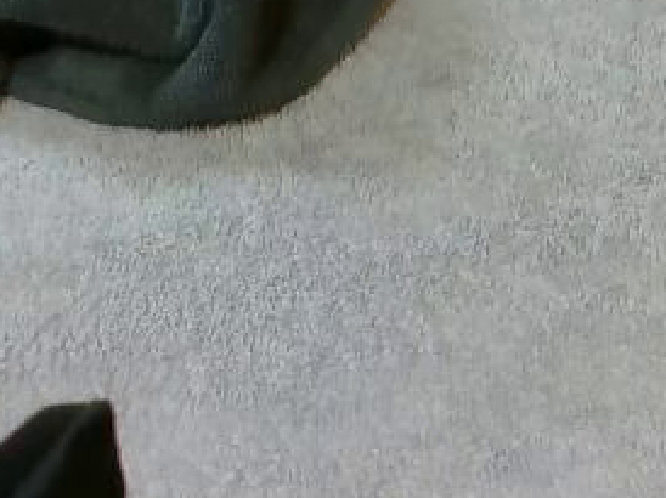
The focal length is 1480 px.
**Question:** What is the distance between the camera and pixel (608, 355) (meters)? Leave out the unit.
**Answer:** 0.383

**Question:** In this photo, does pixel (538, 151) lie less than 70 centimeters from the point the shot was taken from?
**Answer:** yep

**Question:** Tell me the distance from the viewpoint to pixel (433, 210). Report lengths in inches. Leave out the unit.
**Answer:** 16.8

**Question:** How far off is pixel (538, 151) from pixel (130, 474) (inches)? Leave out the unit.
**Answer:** 5.9

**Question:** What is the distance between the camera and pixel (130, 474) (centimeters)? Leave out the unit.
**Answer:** 38.0

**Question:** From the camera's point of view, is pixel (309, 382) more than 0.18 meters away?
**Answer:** yep

